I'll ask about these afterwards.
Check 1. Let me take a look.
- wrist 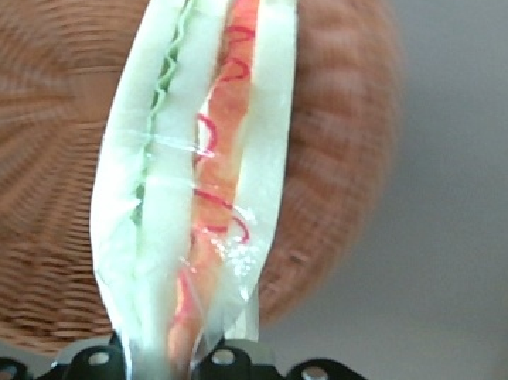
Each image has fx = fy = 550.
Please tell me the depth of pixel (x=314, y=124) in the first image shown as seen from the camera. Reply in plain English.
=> 289 millimeters from the camera.
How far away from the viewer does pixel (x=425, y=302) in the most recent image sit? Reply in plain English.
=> It's 360 millimeters away.
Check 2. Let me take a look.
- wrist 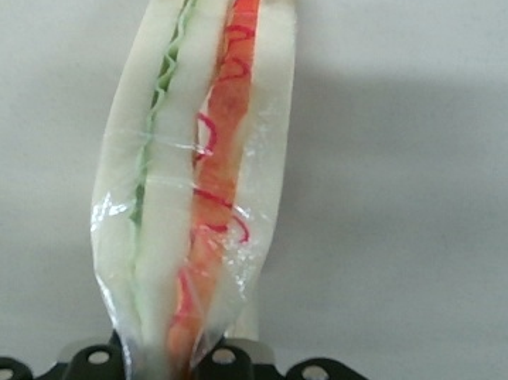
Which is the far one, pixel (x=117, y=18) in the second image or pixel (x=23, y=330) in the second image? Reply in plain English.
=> I'd go with pixel (x=23, y=330) in the second image.
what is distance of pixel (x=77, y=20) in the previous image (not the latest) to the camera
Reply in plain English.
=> It's about 286 millimeters away.
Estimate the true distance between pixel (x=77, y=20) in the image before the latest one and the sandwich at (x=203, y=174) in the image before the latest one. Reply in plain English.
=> About 191 millimeters, straight-line.
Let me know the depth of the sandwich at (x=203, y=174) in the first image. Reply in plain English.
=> About 138 millimeters from the camera.
